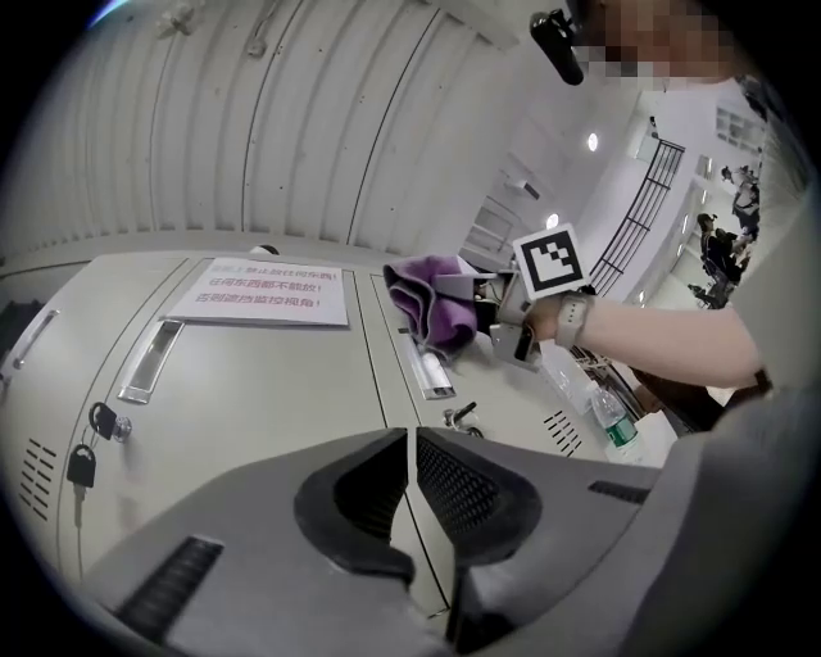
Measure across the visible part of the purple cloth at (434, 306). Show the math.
True size ~ 14.4 cm
Endpoints: (417, 258), (452, 356)
Size in pixels = sqrt((452 - 417)**2 + (356 - 258)**2) = 104 px
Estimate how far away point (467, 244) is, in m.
3.811
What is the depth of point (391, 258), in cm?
141.8
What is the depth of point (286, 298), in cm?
22.1
